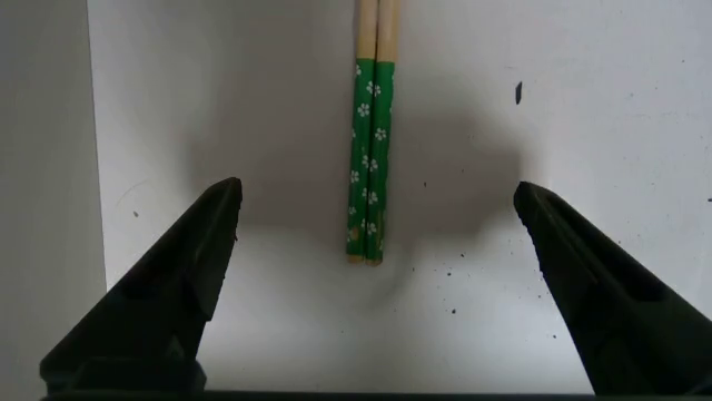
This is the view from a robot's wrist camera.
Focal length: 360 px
depth at the drawer at (579, 111): 13.0 cm.
direct distance the spot at (285, 234)–the spot at (347, 325): 4.7 cm.
the chopsticks at (371, 145) range from camera: 13.2 cm.
the chopsticks at (371, 145) ↔ the spot at (83, 254) distance: 12.1 cm.
the spot at (285, 234) camera range: 14.4 cm.
